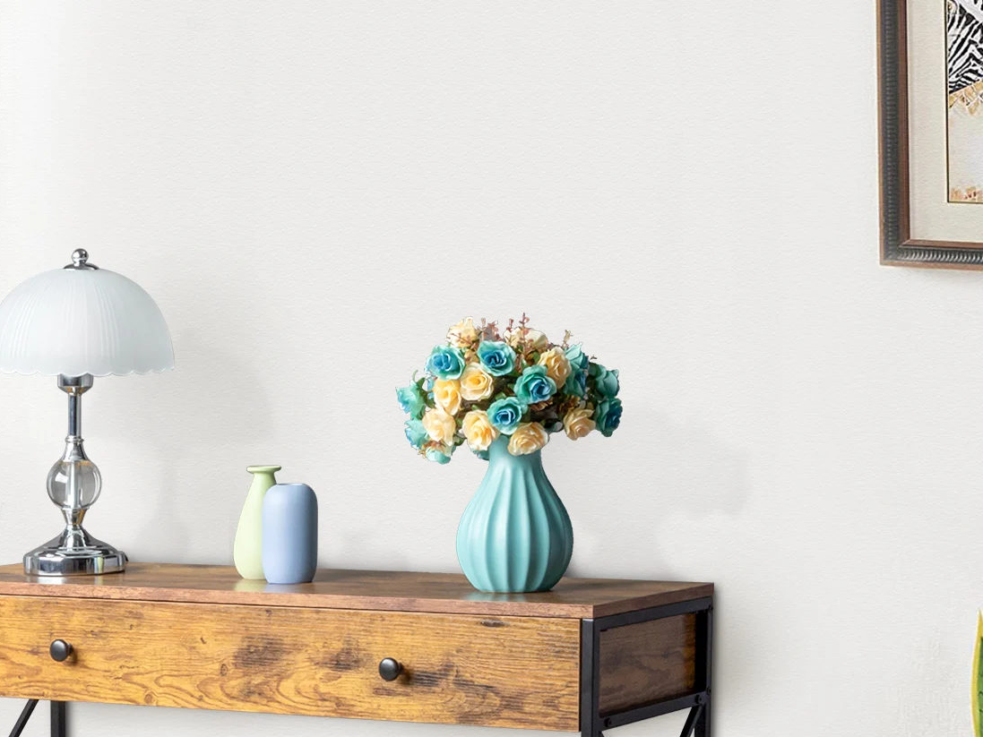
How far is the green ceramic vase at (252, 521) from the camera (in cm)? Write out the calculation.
Opposite edges: (262, 465), (246, 579)
Real size ≈ 17.5 cm
Size in pixels = √((262 - 246)² + (579 - 465)²) = 115 px
Focal length ≈ 3490 px
Depth = focal length · real size / size in pixels = 3490 · 17.5 / 115 = 531.1 cm
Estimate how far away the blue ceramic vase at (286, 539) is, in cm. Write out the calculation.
Opposite edges: (289, 484), (289, 583)
Real size ≈ 14.7 cm
Size in pixels = 583 - 484 = 99 px
Depth = focal length · real size / size in pixels = 3490 · 14.7 / 99 = 518.2 cm
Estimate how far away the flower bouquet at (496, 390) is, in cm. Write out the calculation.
Opposite edges: (397, 398), (618, 373)
Real size ≈ 30.4 cm
Size in pixels = √((618 - 397)² + (398 - 373)²) = 222 px
Depth = focal length · real size / size in pixels = 3490 · 30.4 / 222 = 477.9 cm
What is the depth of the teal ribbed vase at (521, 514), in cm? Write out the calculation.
Opposite edges: (502, 437), (502, 591)
Real size ≈ 21.3 cm
Size in pixels = 591 - 437 = 154 px
Depth = focal length · real size / size in pixels = 3490 · 21.3 / 154 = 482.7 cm
